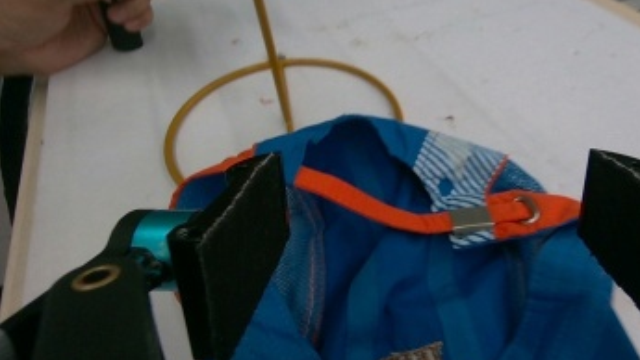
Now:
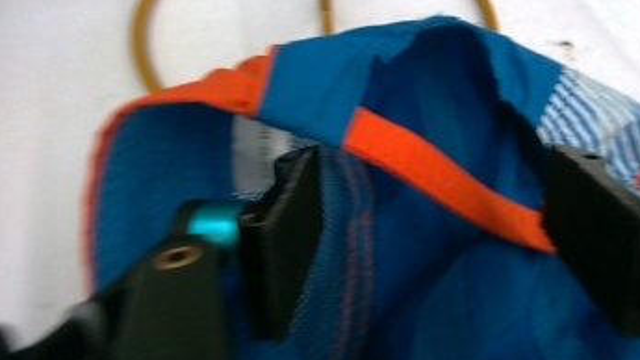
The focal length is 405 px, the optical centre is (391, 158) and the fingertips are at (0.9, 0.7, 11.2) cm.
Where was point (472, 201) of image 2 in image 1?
[378, 212]
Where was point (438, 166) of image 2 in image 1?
[355, 195]
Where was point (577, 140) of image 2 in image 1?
[439, 171]
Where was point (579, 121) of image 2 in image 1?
[438, 160]
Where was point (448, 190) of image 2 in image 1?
[365, 209]
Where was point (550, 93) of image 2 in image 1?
[419, 147]
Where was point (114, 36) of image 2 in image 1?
[151, 156]
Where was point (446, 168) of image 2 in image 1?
[361, 196]
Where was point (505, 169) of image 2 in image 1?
[404, 196]
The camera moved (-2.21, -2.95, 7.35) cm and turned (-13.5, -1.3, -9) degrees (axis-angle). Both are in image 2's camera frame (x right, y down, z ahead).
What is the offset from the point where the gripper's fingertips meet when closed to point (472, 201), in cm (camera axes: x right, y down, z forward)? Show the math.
Same point in image 1: (378, 212)
Lens distortion: small
Corrected for the turn = (378, 212) rotated by (13.5, 1.3, 9) degrees = (386, 115)
Shift in x = 386 − 472 = -86 px
Pixels from centre = 386 − 391 = -5 px
Depth = (focal length × move right − pixels from centre × move ahead) ÷ shift = (405 × (-2.21) − (-5) × 7.35) ÷ (-86) = (-895.05 − (-36.75)) ÷ (-86) = -858.3 ÷ (-86) = 10.0 cm
Right of the camera = (x − centre x) × depth ÷ focal length = (472 − 391) × 10.0 ÷ 405 = 2.0 cm
Down from the camera = (y − centre y) × depth ÷ focal length = (201 − 158) × 10.0 ÷ 405 = 1.1 cm
Offset = (right, down, depth) − fingertips = (2.0, 1.1, 10.0) − (0.9, 0.7, 11.2) = (1.1, 0.4, -1.2) cm
If I closed now, would that point be between the fingertips? yes
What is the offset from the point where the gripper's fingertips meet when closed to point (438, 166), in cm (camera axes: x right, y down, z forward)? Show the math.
Same point in image 1: (355, 195)
Lens distortion: small
Corrected for the turn = (355, 195) rotated by (13.5, 1.3, 9) degrees = (366, 94)
Shift in x = 366 − 438 = -72 px
Pixels from centre = 366 − 391 = -25 px
Depth = (focal length × move right − pixels from centre × move ahead) ÷ shift = (405 × (-2.21) − (-25) × 7.35) ÷ (-72) = (-895.05 − (-183.75)) ÷ (-72) = -711.3 ÷ (-72) = 9.9 cm
Right of the camera = (x − centre x) × depth ÷ focal length = (438 − 391) × 9.9 ÷ 405 = 1.1 cm
Down from the camera = (y − centre y) × depth ÷ focal length = (166 − 158) × 9.9 ÷ 405 = 0.2 cm
Offset = (right, down, depth) − fingertips = (1.1, 0.2, 9.9) − (0.9, 0.7, 11.2) = (0.2, -0.5, -1.3) cm
If I closed now, would that point be between the fingertips? yes
